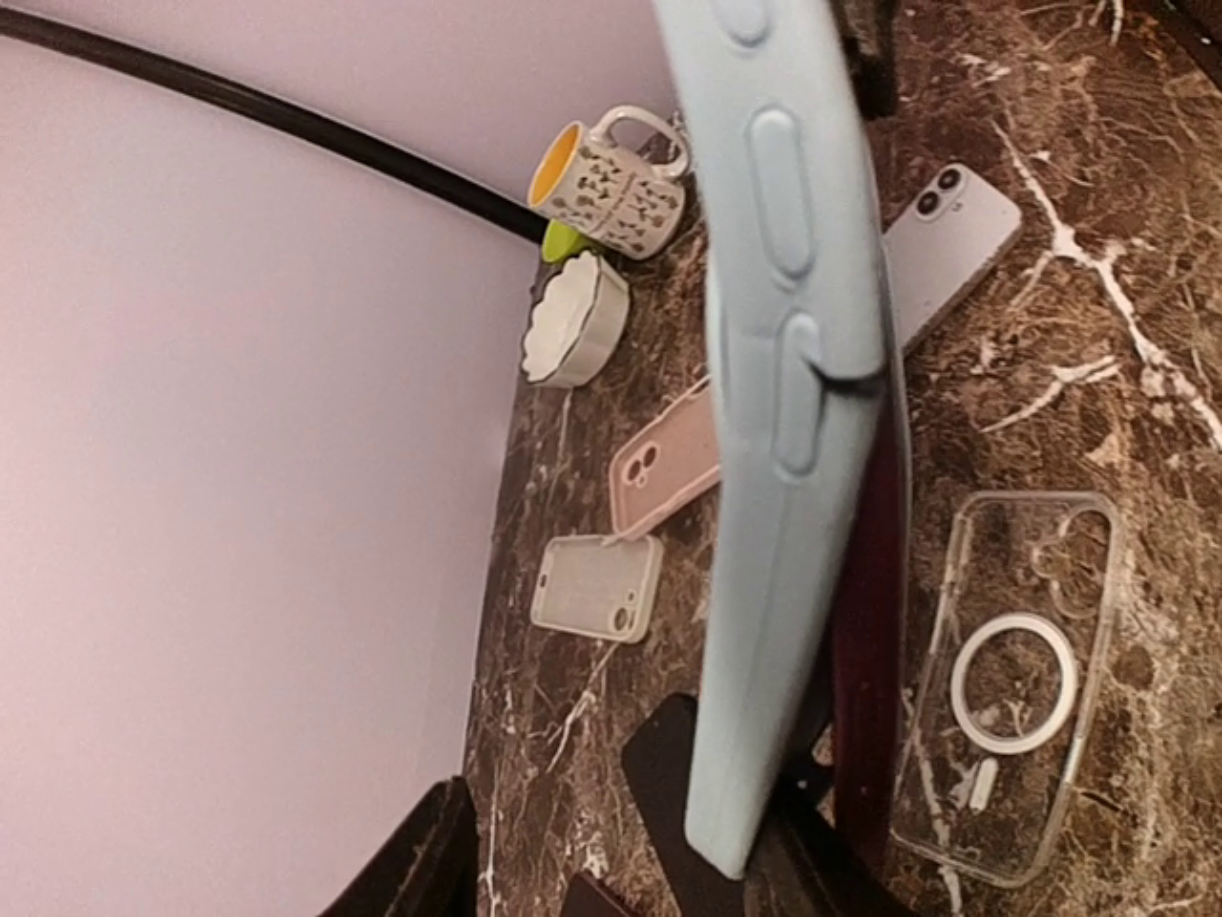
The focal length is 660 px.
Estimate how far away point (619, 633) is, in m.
0.44
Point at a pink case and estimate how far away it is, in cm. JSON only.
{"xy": [669, 463], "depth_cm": 44.2}
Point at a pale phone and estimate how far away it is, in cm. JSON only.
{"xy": [961, 224], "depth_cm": 28.5}
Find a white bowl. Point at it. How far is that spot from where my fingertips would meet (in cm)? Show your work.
Where the fingertips would meet: pixel (611, 807), depth ≈ 9.2 cm
White bowl: pixel (579, 316), depth ≈ 56.5 cm
Ahead = object depth - fingertip depth = 56.5 - 9.2 = 47.3 cm
Right of the fingertips ≈ -1.6 cm
Down from the fingertips ≈ -18.0 cm
Distance = √(ahead² + right² + down²) = √(47.3² + (-1.6)² + (-18.0)²) = 50.6 cm
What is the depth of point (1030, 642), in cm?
21.0
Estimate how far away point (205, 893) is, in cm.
43.6
